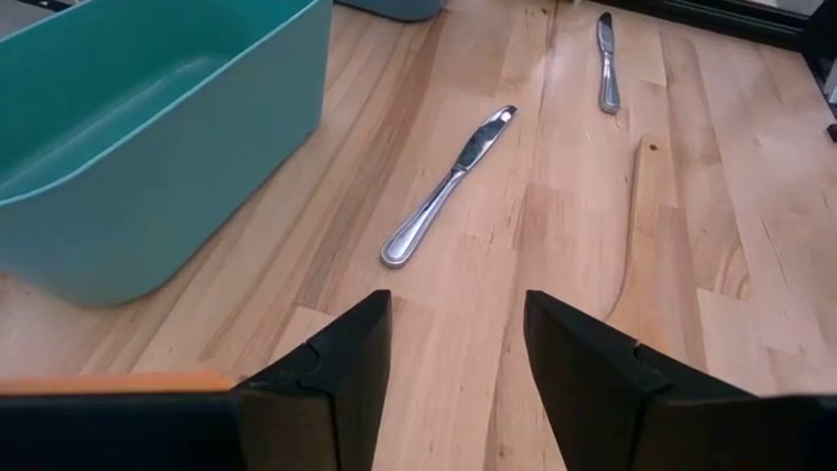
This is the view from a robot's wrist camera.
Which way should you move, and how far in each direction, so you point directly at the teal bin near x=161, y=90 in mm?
left: 234, up: 53
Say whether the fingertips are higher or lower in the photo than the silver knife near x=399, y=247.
lower
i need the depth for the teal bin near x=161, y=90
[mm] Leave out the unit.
359
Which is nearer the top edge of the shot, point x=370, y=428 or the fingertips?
the fingertips
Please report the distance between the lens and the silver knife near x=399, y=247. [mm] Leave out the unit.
297
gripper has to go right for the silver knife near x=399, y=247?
no
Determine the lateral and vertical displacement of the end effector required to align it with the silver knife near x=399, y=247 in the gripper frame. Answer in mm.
left: 26, down: 51
